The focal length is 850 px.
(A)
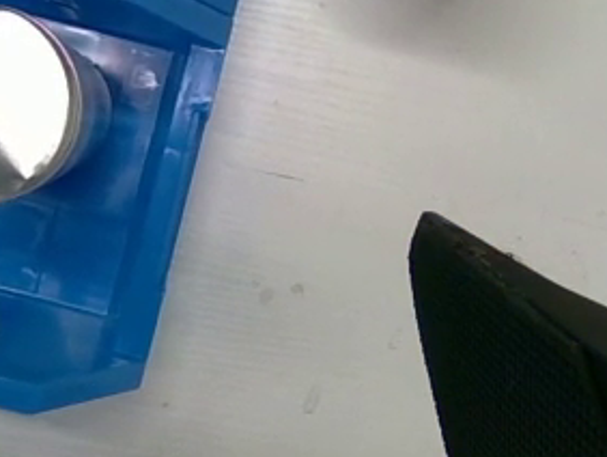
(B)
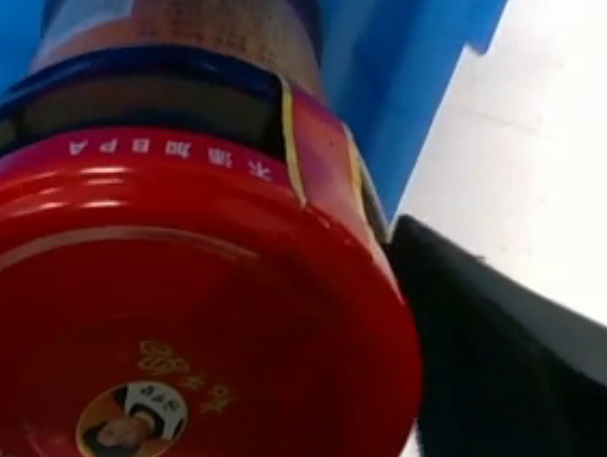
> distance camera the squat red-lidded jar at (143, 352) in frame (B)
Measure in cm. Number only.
9.5
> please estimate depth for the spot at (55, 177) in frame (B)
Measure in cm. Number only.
8.4
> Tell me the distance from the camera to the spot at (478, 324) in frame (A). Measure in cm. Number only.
12.1
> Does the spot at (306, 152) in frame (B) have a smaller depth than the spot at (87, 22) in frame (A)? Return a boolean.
true
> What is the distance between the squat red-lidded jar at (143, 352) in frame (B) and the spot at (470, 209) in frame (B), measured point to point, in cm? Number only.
17.5
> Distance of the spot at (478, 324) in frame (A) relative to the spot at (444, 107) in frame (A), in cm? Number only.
29.2
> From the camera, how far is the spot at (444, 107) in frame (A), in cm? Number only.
40.2
